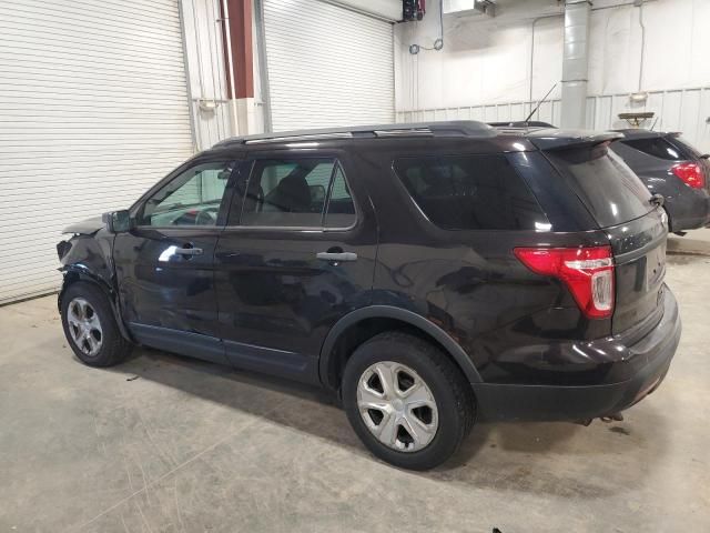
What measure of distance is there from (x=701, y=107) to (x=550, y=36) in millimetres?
3039

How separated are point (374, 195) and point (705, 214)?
214 inches

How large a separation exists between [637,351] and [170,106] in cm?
728

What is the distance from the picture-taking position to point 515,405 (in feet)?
7.52

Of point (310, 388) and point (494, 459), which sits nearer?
point (494, 459)

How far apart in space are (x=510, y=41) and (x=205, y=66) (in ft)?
20.7

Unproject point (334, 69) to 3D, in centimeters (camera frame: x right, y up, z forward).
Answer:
(-42, 399, 1089)

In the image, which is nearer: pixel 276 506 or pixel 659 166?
pixel 276 506

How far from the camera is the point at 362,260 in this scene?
8.35 feet

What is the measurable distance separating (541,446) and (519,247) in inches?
48.6

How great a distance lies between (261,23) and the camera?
9070 millimetres

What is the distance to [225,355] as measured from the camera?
325 cm

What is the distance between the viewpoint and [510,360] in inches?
87.7

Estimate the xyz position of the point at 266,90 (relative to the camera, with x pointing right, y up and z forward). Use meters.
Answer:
(-1.53, 3.05, 9.31)

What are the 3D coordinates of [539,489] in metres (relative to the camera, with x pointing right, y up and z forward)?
(0.84, -1.02, 2.45)

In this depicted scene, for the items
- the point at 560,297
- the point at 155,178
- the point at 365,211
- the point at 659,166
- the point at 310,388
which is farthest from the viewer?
the point at 155,178

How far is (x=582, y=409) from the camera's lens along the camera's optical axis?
7.21 ft

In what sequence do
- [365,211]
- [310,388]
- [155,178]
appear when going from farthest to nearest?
[155,178] > [310,388] > [365,211]

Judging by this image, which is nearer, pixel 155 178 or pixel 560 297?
pixel 560 297

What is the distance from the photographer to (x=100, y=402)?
11.6ft

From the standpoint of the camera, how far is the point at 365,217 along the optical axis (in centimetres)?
256

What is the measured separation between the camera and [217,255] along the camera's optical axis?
10.2 feet

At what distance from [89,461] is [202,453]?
0.59 m
